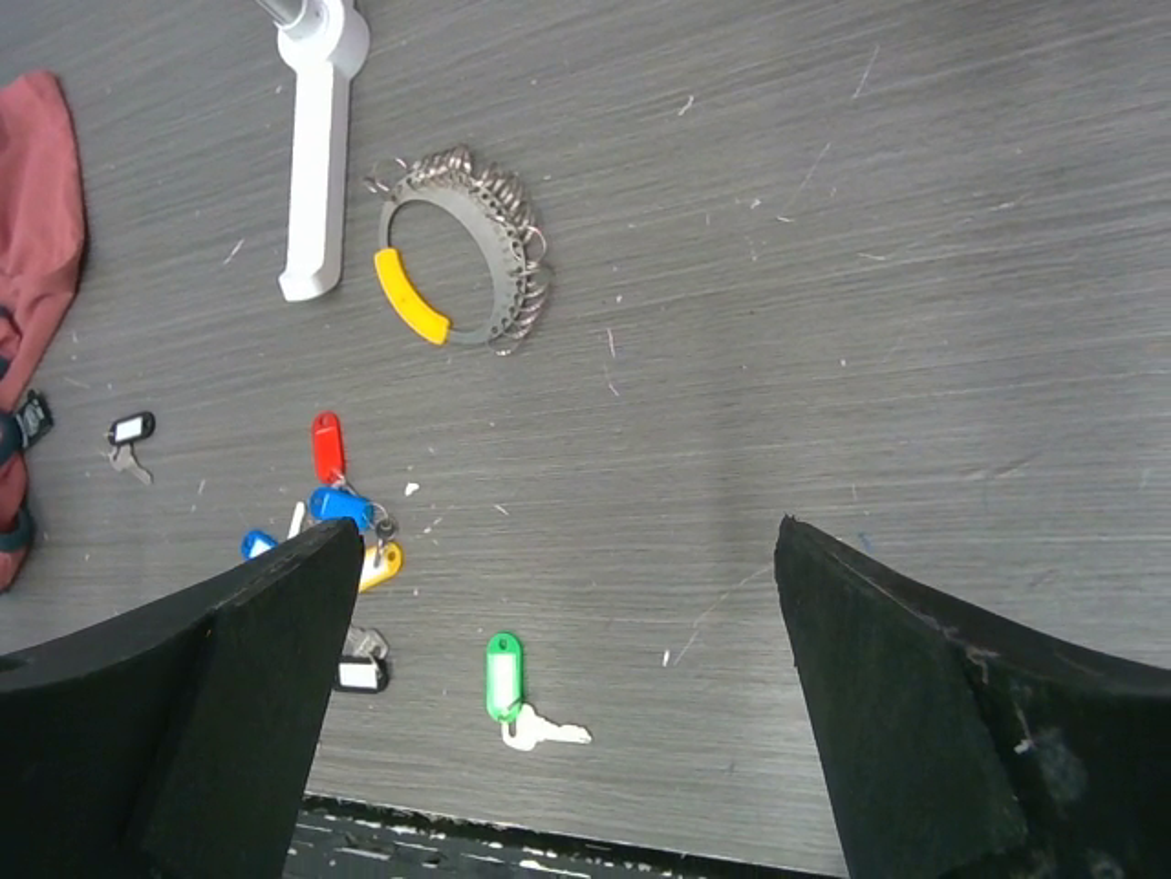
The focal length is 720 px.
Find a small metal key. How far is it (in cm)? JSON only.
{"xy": [531, 727], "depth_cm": 39.4}
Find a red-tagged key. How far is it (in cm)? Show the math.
Location: (326, 429)
Opposite edges: (323, 412), (332, 483)
Span in pixels = √((332 − 323)² + (483 − 412)²) = 72 px
Physical span ≈ 4.8 cm
Distance = focal length × physical span ÷ span in pixels = 720 × 4.8 ÷ 72 = 48.0 cm
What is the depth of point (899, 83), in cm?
34.7
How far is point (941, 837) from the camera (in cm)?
8.3
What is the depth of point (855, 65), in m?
0.357
